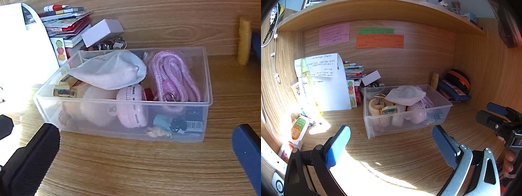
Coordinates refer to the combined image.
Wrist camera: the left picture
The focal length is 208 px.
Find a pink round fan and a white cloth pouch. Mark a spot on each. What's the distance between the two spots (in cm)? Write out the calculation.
Pink round fan: pixel (132, 105), depth: about 24.9 cm
White cloth pouch: pixel (112, 70), depth: about 26.3 cm
Difference in the image plane: about 5.0 cm
Depth difference = 26.3 - 24.9 = 1.4 cm
Distance = sqrt(difference in the image plane^2 + depth difference^2) = sqrt(5.0^2 + 1.4^2) = 5.2 cm
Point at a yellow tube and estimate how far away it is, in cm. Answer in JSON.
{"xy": [245, 42], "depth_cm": 38.7}
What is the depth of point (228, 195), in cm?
18.6
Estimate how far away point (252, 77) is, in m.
0.373
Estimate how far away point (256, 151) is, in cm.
7.6
